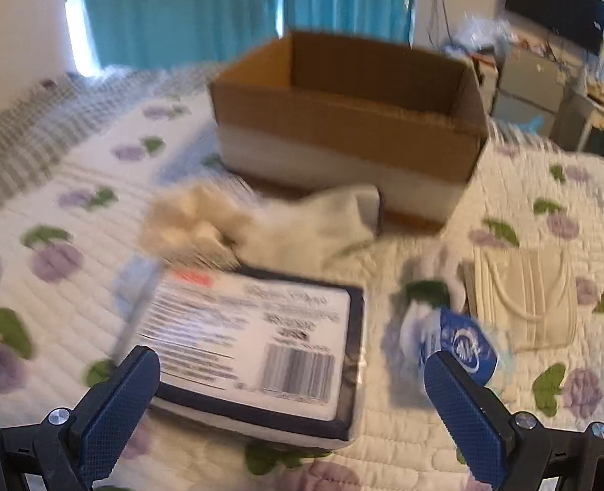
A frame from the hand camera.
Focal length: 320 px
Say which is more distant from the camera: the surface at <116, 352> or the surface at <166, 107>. the surface at <166, 107>
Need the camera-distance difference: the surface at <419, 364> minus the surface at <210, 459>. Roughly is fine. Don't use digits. three centimetres
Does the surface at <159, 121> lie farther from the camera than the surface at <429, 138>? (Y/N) Y
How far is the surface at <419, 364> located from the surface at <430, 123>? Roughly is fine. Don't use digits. fifteen centimetres
